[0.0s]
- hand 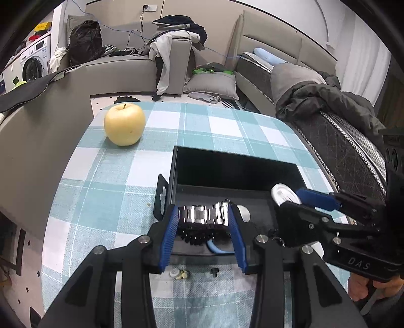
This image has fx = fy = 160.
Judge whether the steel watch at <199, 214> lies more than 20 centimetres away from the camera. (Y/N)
N

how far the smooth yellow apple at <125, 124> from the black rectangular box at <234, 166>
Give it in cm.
17.4 centimetres

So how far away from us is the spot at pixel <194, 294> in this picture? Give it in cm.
13.3 centimetres

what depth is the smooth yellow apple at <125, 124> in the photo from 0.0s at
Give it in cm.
21.1 centimetres

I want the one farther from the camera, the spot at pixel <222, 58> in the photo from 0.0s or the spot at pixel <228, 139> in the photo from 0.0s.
The spot at pixel <222, 58> in the photo from 0.0s

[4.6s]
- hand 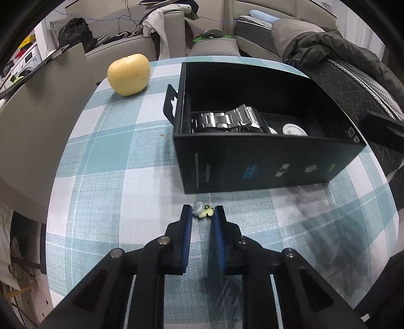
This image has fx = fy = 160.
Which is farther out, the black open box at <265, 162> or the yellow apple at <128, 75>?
The yellow apple

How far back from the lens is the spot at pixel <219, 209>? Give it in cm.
11.3 centimetres

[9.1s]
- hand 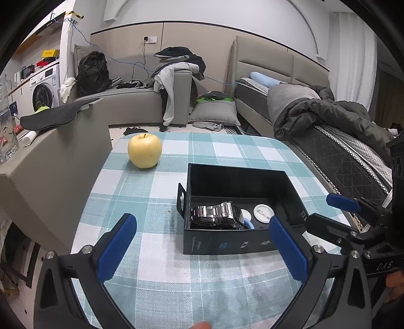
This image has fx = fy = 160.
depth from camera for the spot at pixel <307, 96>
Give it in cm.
73.9 centimetres

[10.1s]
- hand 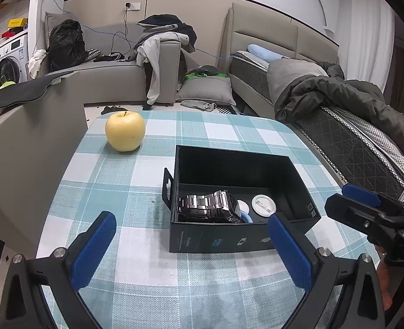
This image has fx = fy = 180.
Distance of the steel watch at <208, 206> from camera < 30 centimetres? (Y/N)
Y

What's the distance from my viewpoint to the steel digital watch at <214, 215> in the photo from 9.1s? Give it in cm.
20.5 centimetres

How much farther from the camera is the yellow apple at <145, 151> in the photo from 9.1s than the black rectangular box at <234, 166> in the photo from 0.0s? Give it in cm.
8.9 centimetres

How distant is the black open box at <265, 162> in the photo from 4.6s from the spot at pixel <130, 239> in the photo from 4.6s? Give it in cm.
12.2 centimetres

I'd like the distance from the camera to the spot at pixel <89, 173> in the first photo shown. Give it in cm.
20.3 centimetres

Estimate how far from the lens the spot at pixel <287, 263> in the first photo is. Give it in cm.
6.1 centimetres

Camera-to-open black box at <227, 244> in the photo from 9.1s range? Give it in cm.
17.6 centimetres

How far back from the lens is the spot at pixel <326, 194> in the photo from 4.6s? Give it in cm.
13.6 centimetres

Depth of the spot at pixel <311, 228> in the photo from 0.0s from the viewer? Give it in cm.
10.2 centimetres

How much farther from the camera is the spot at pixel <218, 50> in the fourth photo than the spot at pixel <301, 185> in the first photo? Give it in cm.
145.7 centimetres

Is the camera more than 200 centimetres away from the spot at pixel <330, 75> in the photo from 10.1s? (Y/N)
N

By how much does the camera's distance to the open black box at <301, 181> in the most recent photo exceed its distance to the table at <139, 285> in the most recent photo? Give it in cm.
6.7 centimetres

